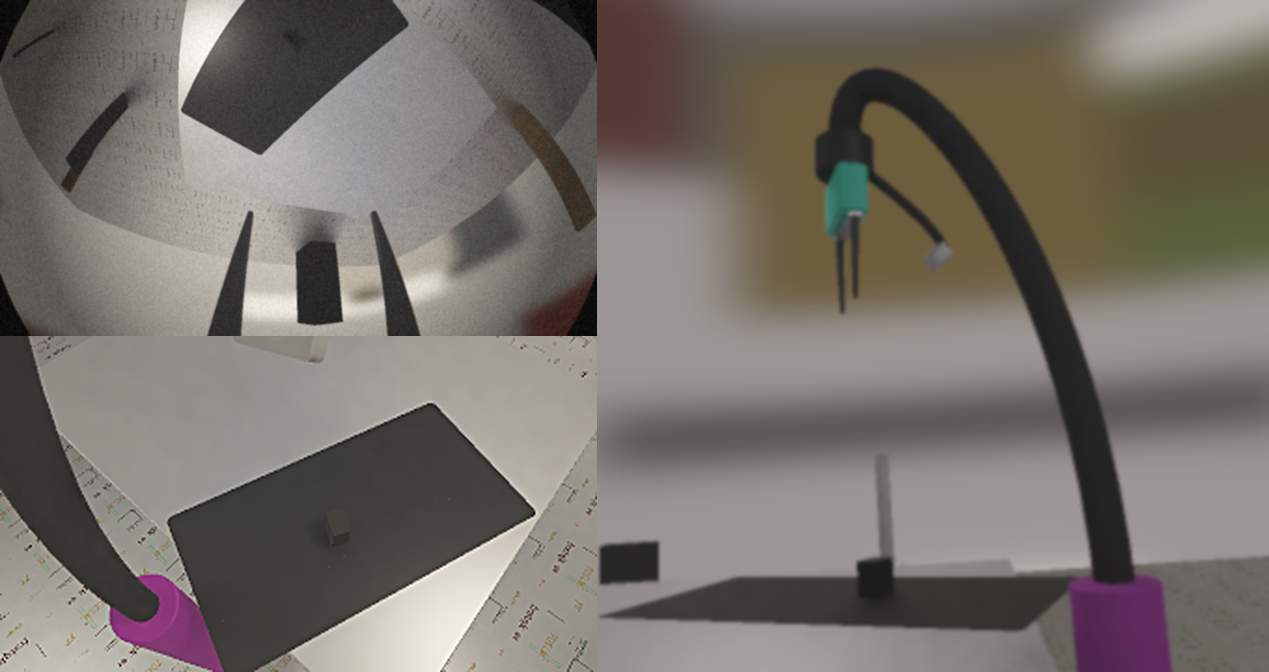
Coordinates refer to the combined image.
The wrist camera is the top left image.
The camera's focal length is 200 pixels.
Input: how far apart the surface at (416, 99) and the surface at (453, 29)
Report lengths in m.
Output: About 1.018m.
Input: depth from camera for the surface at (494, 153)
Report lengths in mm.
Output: About 1561mm.
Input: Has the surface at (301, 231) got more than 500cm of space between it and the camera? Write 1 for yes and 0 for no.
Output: 0
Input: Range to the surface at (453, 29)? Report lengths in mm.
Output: About 732mm.
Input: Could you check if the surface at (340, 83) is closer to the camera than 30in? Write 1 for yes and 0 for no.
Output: 1
